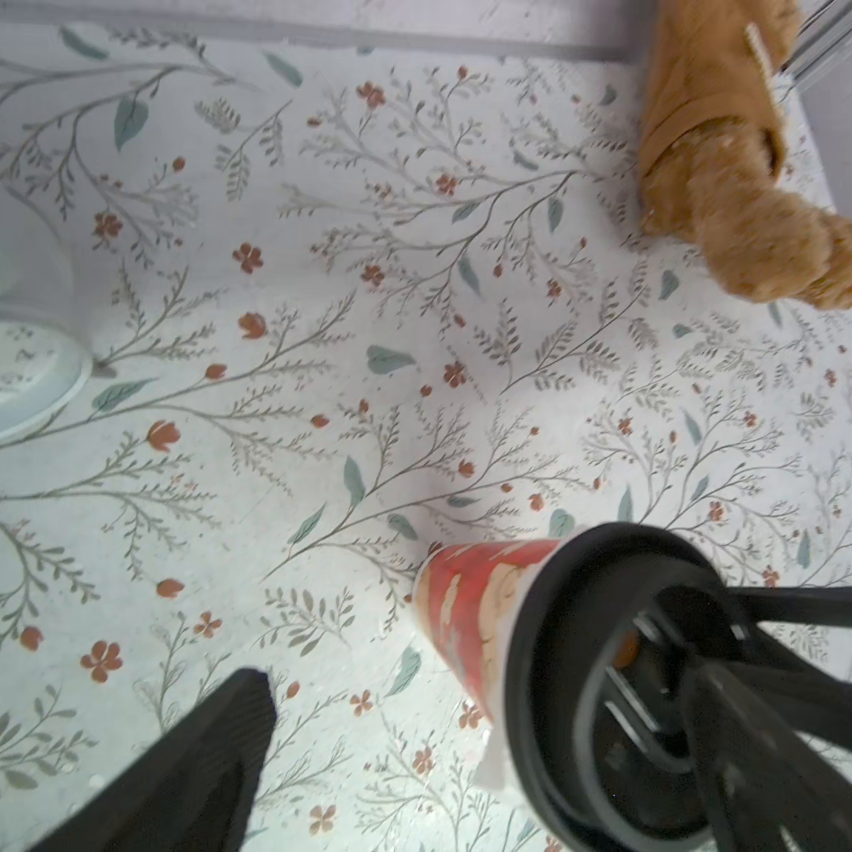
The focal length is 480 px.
pointing at the orange plush at pixel <777, 246>: required horizontal and vertical move
(1) 18.3 centimeters left / 4.5 centimeters up (2) 18.3 centimeters right / 4.5 centimeters down (3) 18.3 centimeters left / 4.5 centimeters down (4) 18.3 centimeters right / 4.5 centimeters up
Answer: (4) 18.3 centimeters right / 4.5 centimeters up
The orange plush at pixel <777, 246>: still ahead of the fingertips after they advance 10 centimeters in the direction they face?
(1) Yes (2) No
Answer: (1) Yes
